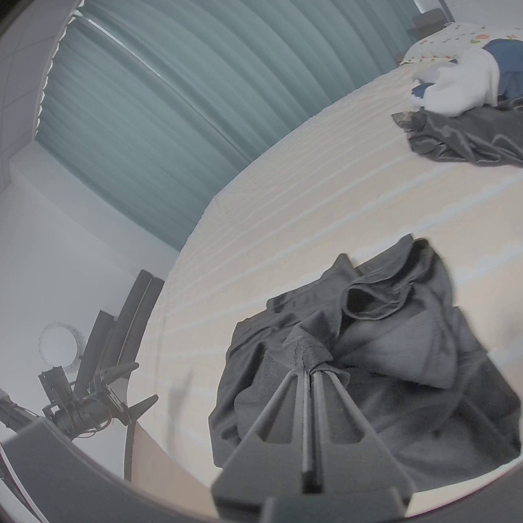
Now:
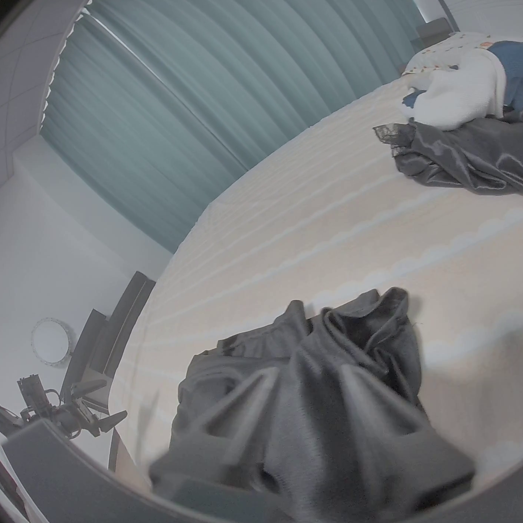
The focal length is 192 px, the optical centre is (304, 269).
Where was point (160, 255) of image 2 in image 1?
[165, 253]
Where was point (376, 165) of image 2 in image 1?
[391, 147]
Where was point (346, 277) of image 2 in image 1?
[381, 233]
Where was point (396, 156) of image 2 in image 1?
[410, 138]
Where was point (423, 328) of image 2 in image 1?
[449, 260]
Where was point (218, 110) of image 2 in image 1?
[219, 104]
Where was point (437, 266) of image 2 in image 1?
[454, 218]
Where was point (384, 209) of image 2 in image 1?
[404, 181]
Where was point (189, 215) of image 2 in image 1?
[193, 210]
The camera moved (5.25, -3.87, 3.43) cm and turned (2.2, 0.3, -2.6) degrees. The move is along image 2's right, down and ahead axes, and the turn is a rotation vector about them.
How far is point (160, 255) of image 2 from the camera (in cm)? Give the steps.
Same point in image 1: (165, 253)
Lens distortion: too large to triangulate
Depth by eye ≈ 208.1 cm
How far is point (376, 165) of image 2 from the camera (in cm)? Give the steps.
Same point in image 1: (391, 147)
Lens distortion: too large to triangulate
Depth by eye ≈ 28.3 cm
